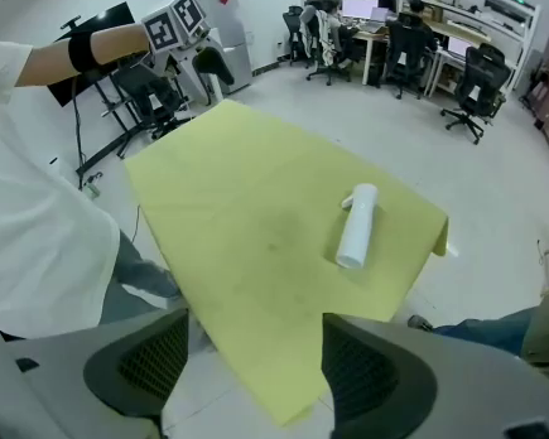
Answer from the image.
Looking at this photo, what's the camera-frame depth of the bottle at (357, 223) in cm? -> The camera is 36.4 cm from the bottle at (357, 223).
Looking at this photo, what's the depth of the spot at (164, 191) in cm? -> The camera is 52.8 cm from the spot at (164, 191).
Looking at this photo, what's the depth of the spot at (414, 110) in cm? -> The camera is 192.6 cm from the spot at (414, 110).
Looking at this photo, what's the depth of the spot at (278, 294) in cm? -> The camera is 35.1 cm from the spot at (278, 294).
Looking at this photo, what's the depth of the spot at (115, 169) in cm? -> The camera is 182.6 cm from the spot at (115, 169).
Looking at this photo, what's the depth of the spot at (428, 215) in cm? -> The camera is 41.0 cm from the spot at (428, 215).
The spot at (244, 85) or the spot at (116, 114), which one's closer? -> The closer one is the spot at (116, 114).
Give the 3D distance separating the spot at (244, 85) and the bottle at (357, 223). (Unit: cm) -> My estimate is 304.7 cm.
